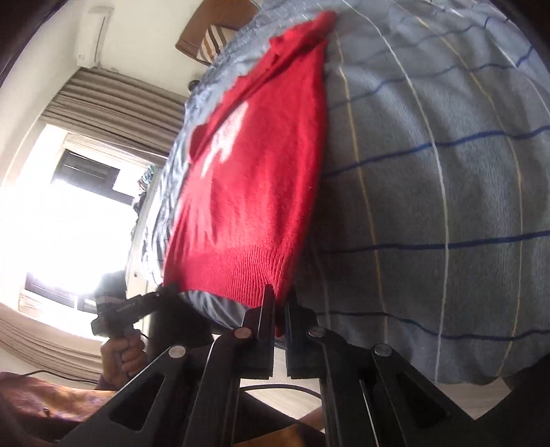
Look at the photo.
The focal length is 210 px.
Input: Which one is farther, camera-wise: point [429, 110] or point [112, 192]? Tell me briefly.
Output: My answer is point [112, 192].
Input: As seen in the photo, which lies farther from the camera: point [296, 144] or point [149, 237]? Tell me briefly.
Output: Point [149, 237] is further.
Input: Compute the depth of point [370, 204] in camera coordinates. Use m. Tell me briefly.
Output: Point [370, 204] sits about 0.107 m away.
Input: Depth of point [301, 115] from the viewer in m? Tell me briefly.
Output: Around 0.148 m.
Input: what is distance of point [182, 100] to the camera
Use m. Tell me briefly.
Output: The depth is 2.001 m.
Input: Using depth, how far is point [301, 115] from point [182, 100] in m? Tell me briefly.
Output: Somewhere around 2.689 m.
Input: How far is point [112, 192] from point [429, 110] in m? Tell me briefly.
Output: roughly 3.177 m
